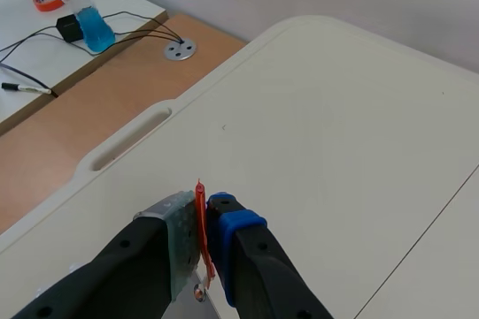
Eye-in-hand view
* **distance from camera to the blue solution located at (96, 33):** 0.794m
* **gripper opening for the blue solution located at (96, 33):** 0.062m
